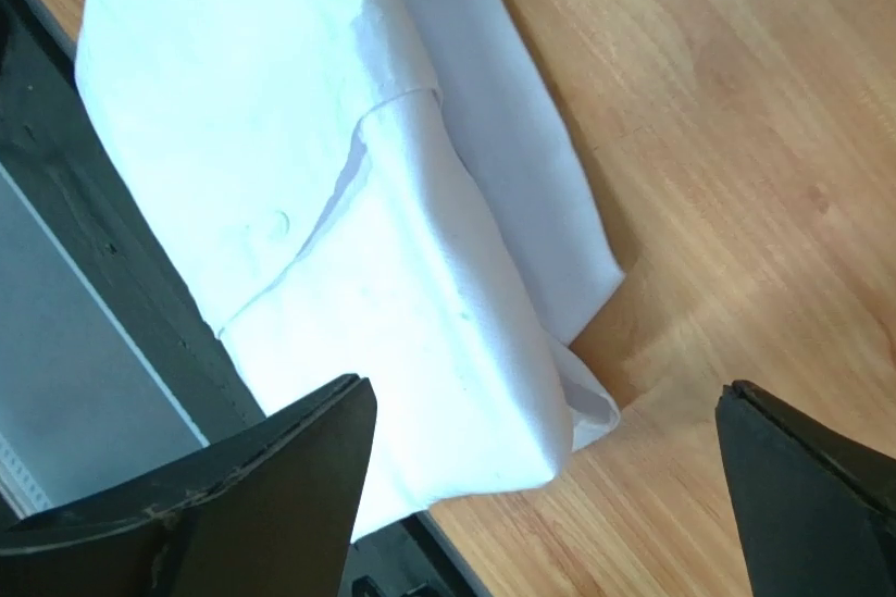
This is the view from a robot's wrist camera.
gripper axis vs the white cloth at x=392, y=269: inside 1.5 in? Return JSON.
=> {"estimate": false}
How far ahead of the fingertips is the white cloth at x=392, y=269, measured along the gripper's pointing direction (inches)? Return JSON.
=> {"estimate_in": 4.0}
